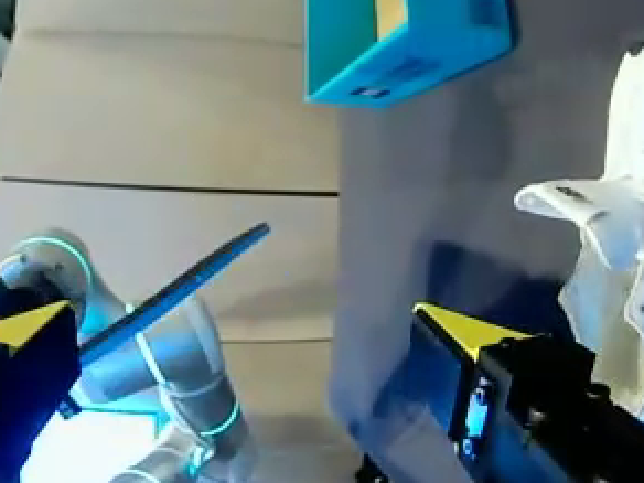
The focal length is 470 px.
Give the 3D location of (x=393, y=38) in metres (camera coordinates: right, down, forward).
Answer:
(0.080, -0.207, 0.449)

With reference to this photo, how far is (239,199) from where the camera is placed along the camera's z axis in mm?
1695

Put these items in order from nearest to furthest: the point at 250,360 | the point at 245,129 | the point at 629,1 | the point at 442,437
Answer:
the point at 629,1
the point at 442,437
the point at 245,129
the point at 250,360

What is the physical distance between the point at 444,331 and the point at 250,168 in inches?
65.50

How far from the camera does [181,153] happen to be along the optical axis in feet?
5.381

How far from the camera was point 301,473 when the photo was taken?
226.7cm

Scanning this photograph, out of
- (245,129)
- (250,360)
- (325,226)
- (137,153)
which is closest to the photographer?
(137,153)

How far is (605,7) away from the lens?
0.324m

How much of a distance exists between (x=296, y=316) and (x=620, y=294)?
1842 mm

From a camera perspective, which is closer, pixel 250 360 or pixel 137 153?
pixel 137 153

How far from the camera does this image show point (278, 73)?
1805 millimetres

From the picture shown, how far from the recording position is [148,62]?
164.5 centimetres

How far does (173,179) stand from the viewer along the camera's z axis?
5.314 feet

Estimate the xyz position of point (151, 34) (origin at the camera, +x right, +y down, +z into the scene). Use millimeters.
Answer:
(-693, -839, 1670)

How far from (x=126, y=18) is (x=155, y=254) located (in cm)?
97.7

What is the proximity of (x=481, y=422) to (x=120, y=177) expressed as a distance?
5.508 ft

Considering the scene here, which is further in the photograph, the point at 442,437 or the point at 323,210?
the point at 323,210

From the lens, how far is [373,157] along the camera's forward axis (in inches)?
33.34

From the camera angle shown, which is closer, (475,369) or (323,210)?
(475,369)

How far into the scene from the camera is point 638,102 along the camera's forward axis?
25.7 centimetres

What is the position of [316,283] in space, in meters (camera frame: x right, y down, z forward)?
(-0.021, 0.180, 1.998)

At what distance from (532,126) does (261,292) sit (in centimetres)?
160.4

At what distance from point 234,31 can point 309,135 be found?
0.542m
